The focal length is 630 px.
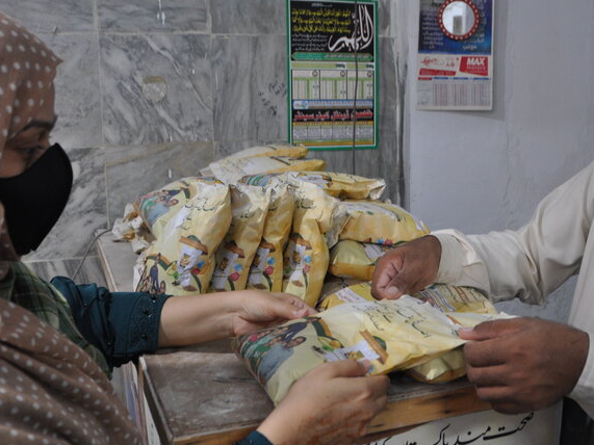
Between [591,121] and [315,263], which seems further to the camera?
[591,121]

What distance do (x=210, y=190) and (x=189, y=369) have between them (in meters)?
0.57

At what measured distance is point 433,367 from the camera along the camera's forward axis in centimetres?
103

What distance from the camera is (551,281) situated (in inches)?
64.1

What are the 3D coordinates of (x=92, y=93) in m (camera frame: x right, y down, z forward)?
(-0.81, -0.51, 2.54)

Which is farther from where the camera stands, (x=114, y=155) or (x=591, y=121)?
(x=591, y=121)

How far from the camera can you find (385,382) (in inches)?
39.0

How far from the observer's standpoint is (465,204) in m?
3.01

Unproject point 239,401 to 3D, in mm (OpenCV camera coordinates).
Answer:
(-93, 294, 1043)

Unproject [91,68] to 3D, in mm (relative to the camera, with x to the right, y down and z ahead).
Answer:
(-805, -608, 2515)

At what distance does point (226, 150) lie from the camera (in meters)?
2.72

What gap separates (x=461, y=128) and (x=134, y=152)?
1.49m

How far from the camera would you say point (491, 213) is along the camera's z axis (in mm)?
3073

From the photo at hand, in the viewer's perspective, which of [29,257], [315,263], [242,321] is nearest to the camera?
[242,321]

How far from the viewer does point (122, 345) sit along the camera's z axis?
1.30m

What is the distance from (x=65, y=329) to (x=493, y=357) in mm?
704

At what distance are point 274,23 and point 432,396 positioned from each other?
6.64 ft

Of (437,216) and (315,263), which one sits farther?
(437,216)

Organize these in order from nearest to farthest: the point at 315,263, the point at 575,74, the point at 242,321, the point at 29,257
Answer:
the point at 242,321, the point at 315,263, the point at 29,257, the point at 575,74

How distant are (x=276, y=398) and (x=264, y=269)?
0.70 metres

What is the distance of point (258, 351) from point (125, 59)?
1.81m

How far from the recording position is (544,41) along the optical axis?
301 cm

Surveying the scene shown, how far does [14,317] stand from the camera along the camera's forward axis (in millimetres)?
791
